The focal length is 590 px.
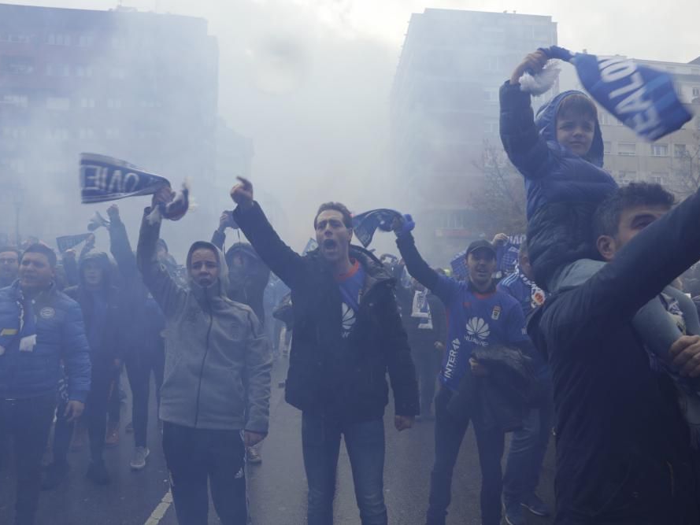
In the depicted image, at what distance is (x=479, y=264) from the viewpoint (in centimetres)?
397

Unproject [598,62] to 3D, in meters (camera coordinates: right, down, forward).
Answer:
(0.72, -0.57, 1.68)

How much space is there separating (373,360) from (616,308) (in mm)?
1879

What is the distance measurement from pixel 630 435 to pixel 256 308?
5.05 m

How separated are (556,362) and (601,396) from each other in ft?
0.47

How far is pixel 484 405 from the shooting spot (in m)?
3.65

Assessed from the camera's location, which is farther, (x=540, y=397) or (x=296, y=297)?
(x=540, y=397)

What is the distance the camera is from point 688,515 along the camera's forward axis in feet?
4.48

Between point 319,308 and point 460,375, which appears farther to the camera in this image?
point 460,375

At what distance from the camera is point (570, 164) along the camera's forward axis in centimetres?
171

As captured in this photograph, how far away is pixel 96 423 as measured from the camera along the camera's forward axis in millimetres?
5137

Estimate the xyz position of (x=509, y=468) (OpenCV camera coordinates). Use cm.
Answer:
(108, 140, 397)

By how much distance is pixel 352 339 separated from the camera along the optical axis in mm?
2996

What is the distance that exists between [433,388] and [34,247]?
4794mm

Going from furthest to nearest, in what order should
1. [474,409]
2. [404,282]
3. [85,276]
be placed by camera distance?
[404,282] → [85,276] → [474,409]

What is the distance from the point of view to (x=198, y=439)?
313cm

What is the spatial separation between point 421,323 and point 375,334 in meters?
4.55

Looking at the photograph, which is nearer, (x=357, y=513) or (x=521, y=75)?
(x=521, y=75)

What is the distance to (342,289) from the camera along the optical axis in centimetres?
312

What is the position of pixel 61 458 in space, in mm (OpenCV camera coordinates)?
(-2388, 1621, 4911)

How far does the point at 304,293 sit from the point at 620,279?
6.63ft

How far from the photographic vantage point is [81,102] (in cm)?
3923

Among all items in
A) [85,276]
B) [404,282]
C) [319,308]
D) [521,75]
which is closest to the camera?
[521,75]
